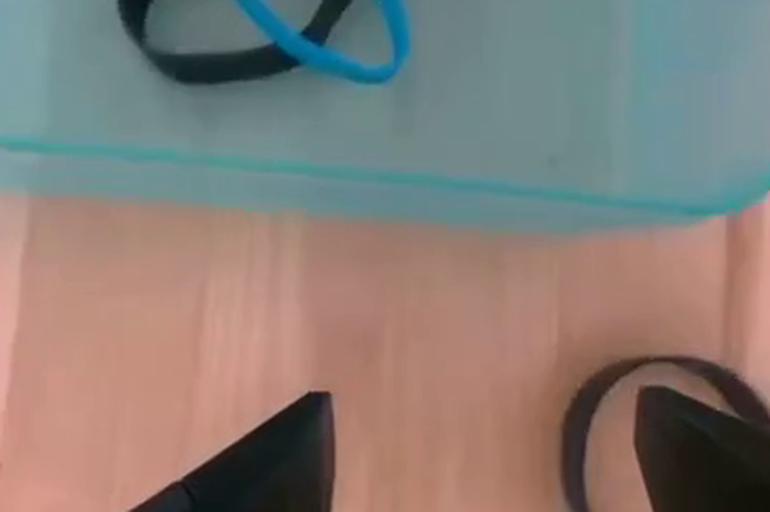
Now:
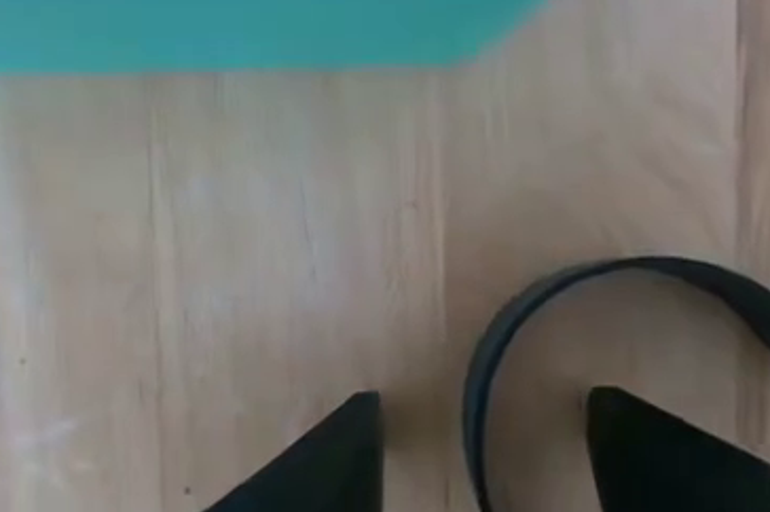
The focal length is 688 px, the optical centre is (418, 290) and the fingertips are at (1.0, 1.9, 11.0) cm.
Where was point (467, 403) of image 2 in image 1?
[565, 443]
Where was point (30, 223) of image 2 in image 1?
[309, 300]
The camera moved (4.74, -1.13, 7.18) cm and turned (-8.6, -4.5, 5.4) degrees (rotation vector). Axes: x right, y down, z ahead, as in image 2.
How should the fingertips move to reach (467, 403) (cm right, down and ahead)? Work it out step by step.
Same point in image 1: (565, 443)
Lens distortion: small
Without the rotation = (565, 443) rotated by (8.6, 4.5, -5.4) degrees = (628, 323)
Parallax in x = 628 - 467 = 161 px
Pixels from centre = 628 - 418 = 210 px
Depth = (focal length * move right - pixels from centre * move ahead) / parallax = (688 * 4.74 - 210 * 7.18) / 161 = (3261.12 - 1507.8) / 161 = 1753.32 / 161 = 10.9 cm
Right of the camera = (x - centre x) * depth / focal length = (467 - 418) * 10.9 / 688 = 0.8 cm
Down from the camera = (y - centre y) * depth / focal length = (403 - 290) * 10.9 / 688 = 1.8 cm
Offset = (right, down, depth) - fingertips = (0.8, 1.8, 10.9) - (1.0, 1.9, 11.0) = (-0.2, -0.1, -0.1) cm
Is that point where the fingertips would close? yes
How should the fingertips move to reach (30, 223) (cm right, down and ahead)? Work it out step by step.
Same point in image 1: (309, 300)
Lens distortion: small
Without the rotation = (309, 300) rotated by (8.6, 4.5, -5.4) degrees = (360, 204)
Parallax in x = 360 - 30 = 330 px
Pixels from centre = 360 - 418 = -58 px
Depth = (focal length * move right - pixels from centre * move ahead) / parallax = (688 * 4.74 - (-58) * 7.18) / 330 = (3261.12 - (-416.44)) / 330 = 3677.56 / 330 = 11.1 cm
Right of the camera = (x - centre x) * depth / focal length = (30 - 418) * 11.1 / 688 = -6.3 cm
Down from the camera = (y - centre y) * depth / focal length = (223 - 290) * 11.1 / 688 = -1.1 cm
Offset = (right, down, depth) - fingertips = (-6.3, -1.1, 11.1) - (1.0, 1.9, 11.0) = (-7.3, -3.0, 0.1) cm
Is that point where the fingertips would close? no
